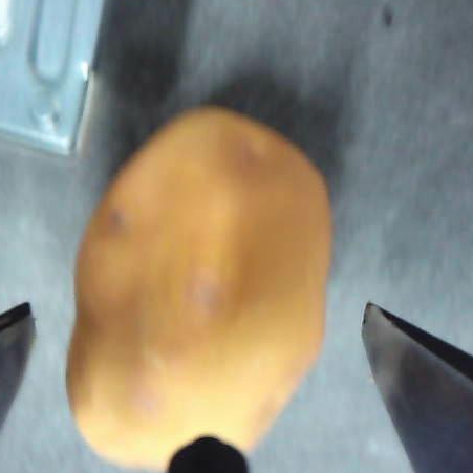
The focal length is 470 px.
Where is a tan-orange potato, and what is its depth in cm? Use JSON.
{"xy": [202, 270], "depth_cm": 10.0}
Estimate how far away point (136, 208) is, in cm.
10.9
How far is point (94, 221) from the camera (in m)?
0.121
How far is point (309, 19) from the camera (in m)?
0.135
